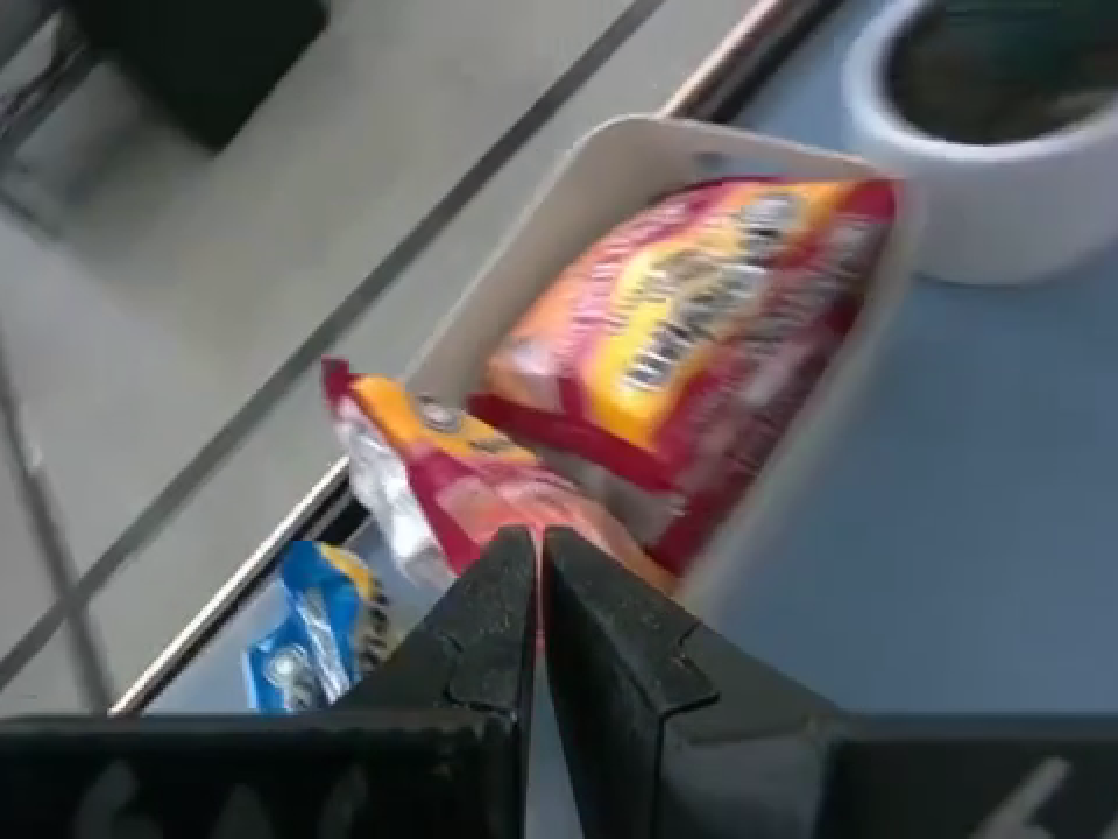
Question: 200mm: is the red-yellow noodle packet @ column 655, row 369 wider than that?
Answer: no

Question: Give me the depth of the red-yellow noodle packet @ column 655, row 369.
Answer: 24.2cm

